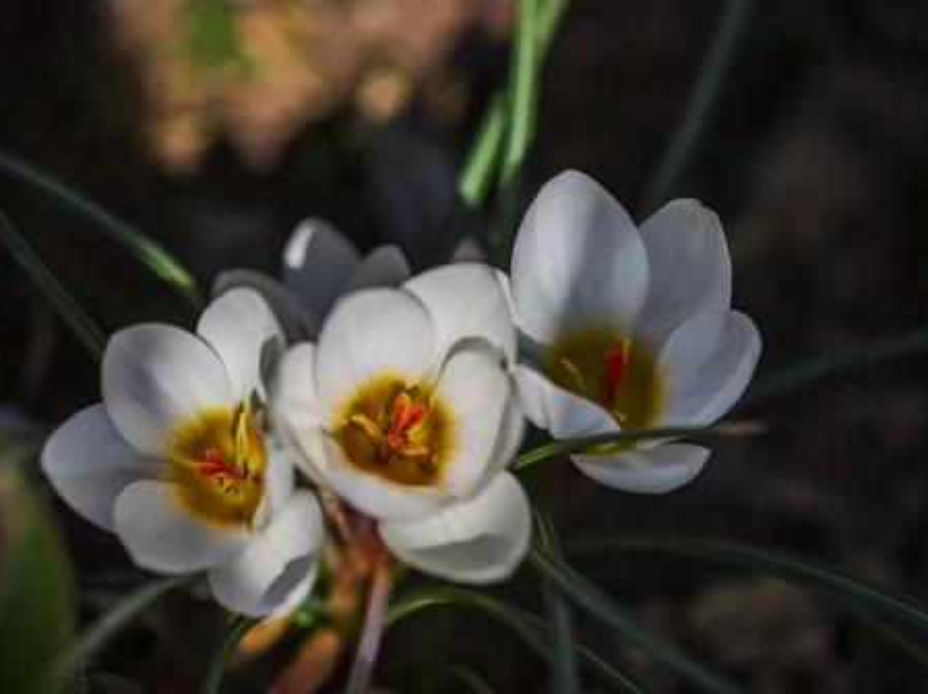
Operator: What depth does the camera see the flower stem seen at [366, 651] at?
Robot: That's 31.6 cm.
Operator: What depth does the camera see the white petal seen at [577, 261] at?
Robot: That's 31.3 cm.
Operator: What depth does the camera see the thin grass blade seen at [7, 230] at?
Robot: That's 30.9 cm.
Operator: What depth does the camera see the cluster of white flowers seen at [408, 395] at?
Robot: That's 30.8 cm.
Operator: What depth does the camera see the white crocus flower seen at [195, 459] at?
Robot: That's 30.9 cm.
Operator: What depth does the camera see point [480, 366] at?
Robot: That's 29.5 cm.
